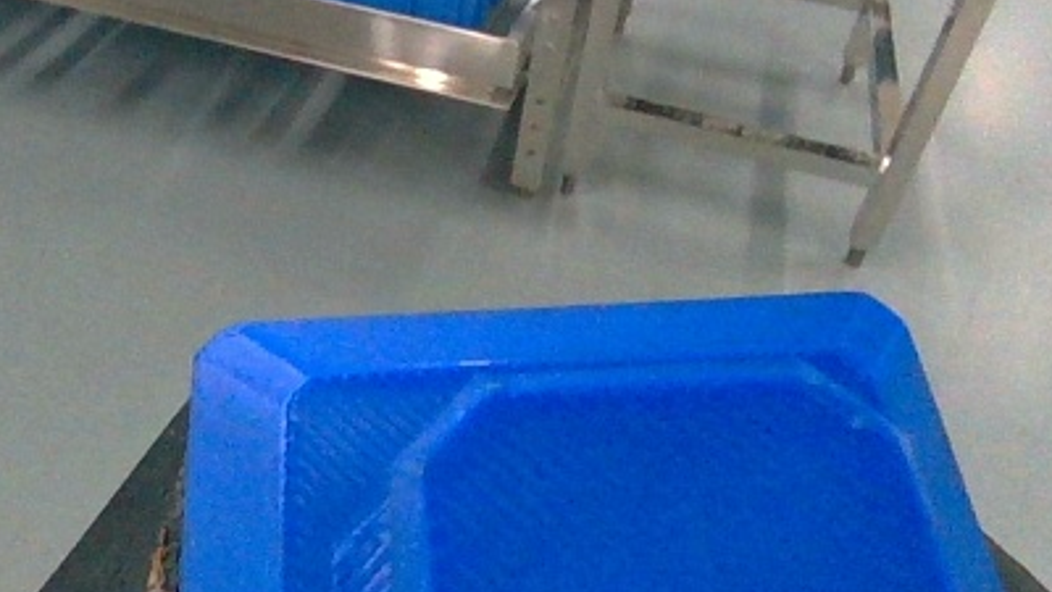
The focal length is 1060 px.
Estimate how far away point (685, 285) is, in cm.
158.5
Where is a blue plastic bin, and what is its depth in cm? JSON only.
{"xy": [666, 538], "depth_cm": 6.3}
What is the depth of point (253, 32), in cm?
150.6
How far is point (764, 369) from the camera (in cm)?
6.8
